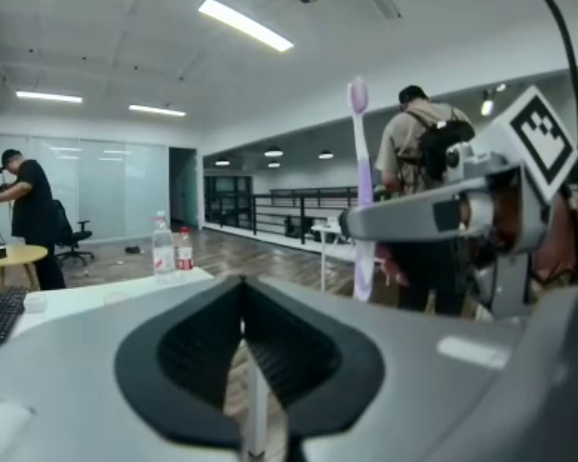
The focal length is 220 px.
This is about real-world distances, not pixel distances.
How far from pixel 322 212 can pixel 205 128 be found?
372.8 cm

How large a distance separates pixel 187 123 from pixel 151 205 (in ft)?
8.046

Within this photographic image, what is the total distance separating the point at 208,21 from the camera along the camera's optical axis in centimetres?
217.9

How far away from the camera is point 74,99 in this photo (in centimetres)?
222.5

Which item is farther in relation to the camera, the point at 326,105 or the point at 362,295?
the point at 326,105

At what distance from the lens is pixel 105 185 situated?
3.833 meters

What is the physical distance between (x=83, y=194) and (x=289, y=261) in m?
4.457

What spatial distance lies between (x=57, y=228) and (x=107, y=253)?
231.0cm

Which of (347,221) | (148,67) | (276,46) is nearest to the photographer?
(347,221)

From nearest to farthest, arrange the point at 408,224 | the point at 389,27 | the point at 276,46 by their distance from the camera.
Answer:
the point at 408,224 < the point at 276,46 < the point at 389,27

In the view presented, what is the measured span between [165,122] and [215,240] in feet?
10.994

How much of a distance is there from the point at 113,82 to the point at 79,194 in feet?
8.873

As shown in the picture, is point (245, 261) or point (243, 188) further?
point (243, 188)

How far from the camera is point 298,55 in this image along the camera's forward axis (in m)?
3.129

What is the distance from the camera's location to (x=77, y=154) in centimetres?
320.7

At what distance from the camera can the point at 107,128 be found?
3.558m

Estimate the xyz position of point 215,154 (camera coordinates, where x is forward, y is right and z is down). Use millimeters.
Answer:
(5170, -1825, -1901)

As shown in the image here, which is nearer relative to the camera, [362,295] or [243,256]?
[362,295]

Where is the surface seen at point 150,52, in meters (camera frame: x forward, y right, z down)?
(2.599, -2.388, -3.136)

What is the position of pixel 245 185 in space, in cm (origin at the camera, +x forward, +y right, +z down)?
(545.9, -108.0, -111.9)

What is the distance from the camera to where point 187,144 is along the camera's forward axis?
5193 millimetres

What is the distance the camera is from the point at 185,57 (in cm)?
300.7

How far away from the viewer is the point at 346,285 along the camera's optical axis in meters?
2.703
